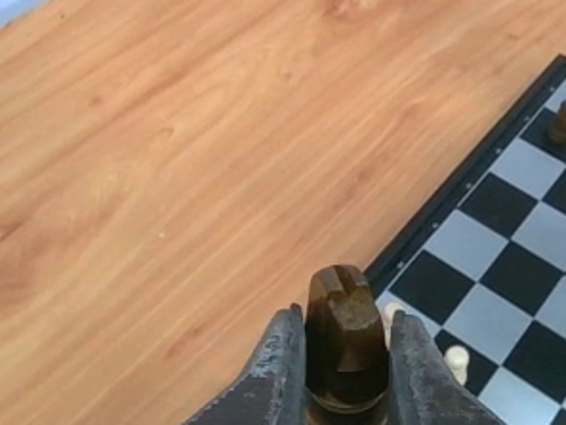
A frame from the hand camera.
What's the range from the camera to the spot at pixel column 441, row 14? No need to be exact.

roughly 60 centimeters

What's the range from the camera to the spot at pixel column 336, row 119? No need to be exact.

roughly 54 centimeters

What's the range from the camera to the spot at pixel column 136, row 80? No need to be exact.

roughly 55 centimeters

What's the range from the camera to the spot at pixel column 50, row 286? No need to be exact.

roughly 46 centimeters

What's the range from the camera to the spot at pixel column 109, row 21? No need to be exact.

roughly 58 centimeters

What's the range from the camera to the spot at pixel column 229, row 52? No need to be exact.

roughly 57 centimeters

